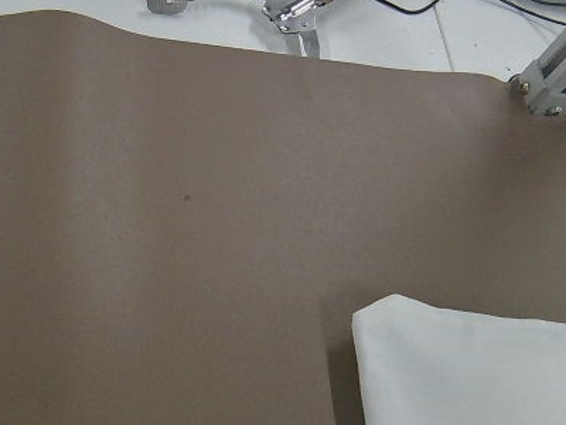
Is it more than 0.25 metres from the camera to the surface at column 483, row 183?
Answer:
Yes
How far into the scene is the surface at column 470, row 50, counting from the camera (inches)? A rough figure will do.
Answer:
The depth is 26 inches.
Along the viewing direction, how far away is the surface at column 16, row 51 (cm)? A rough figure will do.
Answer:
Roughly 38 centimetres.
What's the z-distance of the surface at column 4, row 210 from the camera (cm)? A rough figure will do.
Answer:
Approximately 33 centimetres.
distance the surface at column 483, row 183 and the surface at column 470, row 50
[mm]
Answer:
Around 281 millimetres, point to point.
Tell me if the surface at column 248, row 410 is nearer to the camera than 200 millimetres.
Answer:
No
